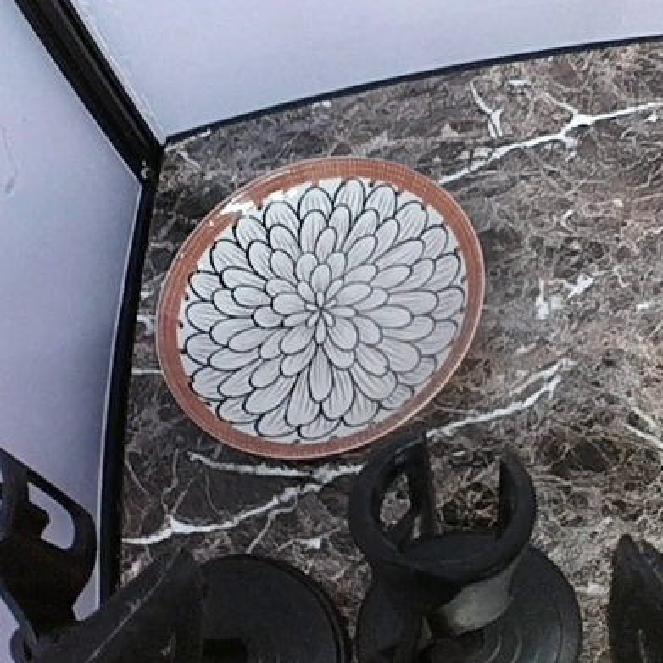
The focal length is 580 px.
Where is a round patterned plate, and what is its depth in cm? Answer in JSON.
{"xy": [323, 299], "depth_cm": 36.7}
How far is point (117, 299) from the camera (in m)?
0.464
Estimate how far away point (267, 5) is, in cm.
43.8
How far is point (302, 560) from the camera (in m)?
0.290
